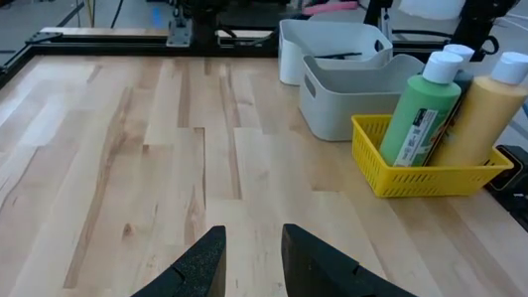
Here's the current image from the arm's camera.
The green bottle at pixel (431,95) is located two hundred ninety millimetres from the end effector's fingertips.
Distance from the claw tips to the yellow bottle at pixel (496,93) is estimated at three hundred forty-two millimetres.
